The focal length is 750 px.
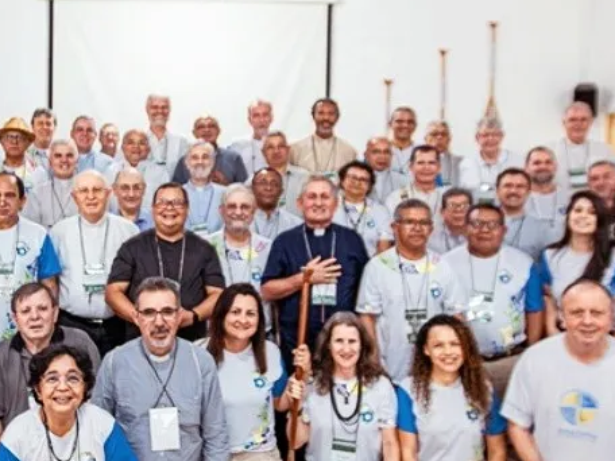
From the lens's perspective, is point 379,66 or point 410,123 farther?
point 379,66

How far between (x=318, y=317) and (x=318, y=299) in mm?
95

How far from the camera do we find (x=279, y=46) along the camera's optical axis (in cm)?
822

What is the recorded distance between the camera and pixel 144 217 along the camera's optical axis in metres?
4.66

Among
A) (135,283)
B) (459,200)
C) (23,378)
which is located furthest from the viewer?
(459,200)

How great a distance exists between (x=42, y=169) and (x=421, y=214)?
2.76m

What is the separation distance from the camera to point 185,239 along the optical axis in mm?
3668

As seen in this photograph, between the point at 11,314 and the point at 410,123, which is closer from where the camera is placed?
the point at 11,314

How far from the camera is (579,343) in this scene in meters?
2.98

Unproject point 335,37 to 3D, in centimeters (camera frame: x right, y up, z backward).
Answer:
(25, 204, -834)

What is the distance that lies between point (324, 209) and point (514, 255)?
959mm

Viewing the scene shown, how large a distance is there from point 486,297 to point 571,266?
44 cm

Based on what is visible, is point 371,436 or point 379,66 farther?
point 379,66

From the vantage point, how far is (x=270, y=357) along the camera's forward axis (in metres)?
3.23

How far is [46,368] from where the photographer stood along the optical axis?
236 centimetres

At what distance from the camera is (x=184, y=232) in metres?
3.70

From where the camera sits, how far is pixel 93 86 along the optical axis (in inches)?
312

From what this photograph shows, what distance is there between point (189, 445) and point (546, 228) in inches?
109

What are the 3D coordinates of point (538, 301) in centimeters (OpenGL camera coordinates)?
(110, -35, -388)

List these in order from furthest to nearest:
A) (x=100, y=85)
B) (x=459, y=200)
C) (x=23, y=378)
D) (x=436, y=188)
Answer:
1. (x=100, y=85)
2. (x=436, y=188)
3. (x=459, y=200)
4. (x=23, y=378)

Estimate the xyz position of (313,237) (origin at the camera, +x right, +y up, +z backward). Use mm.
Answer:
(19, -42, -3870)

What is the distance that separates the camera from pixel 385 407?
3159mm

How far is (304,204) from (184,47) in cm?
475
